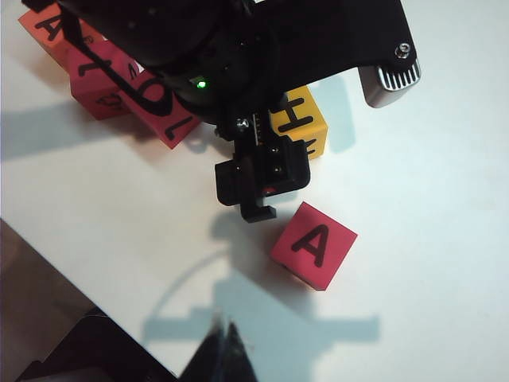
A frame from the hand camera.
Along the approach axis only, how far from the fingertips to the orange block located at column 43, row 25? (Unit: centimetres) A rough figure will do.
31 centimetres along the approach axis.
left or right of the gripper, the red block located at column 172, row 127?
Left, as far as I can tell.
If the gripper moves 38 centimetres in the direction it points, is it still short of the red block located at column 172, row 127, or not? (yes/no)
No
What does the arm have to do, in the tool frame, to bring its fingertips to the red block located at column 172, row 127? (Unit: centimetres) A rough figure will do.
Shift 7 centimetres left, 4 centimetres down and 24 centimetres forward.
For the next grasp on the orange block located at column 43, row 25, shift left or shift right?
Pretty sure it's left.
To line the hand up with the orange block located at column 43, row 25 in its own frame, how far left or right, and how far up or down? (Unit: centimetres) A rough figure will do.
It's 20 centimetres left and 3 centimetres up.
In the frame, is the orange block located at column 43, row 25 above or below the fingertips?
The orange block located at column 43, row 25 appears above the fingertips in the frame.
